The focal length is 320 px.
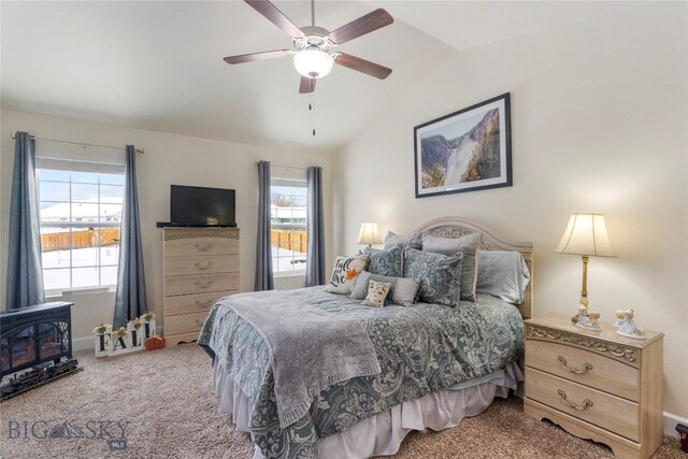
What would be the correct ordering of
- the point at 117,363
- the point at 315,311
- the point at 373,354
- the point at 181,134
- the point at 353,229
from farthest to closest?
the point at 353,229 → the point at 181,134 → the point at 117,363 → the point at 315,311 → the point at 373,354

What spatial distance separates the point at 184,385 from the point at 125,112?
2.88m

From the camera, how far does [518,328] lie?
95.7 inches

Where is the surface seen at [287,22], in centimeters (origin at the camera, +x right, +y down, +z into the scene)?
(-32, -117, 182)

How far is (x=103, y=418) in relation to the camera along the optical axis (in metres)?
2.17

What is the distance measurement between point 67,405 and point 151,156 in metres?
2.67

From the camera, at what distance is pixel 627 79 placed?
2148 mm

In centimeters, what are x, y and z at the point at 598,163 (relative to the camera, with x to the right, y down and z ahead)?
(182, -47, 230)

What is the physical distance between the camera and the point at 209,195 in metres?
4.00

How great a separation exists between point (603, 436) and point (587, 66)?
8.00 ft

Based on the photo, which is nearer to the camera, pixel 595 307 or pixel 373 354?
pixel 373 354

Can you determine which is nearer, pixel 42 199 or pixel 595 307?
pixel 595 307

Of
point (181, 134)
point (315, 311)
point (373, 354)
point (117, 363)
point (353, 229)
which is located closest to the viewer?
point (373, 354)

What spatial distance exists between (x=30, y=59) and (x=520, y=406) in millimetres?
4709

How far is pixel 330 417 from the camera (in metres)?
1.60

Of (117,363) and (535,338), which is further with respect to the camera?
(117,363)

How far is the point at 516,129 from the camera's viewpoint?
110 inches

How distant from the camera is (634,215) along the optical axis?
2.13 meters

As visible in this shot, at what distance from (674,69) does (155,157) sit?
4711 millimetres

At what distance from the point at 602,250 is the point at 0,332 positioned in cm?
447

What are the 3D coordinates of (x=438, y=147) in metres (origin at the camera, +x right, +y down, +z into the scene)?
(1.01, -0.88, 3.46)

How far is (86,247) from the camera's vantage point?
3.62 m

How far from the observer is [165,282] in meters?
3.55
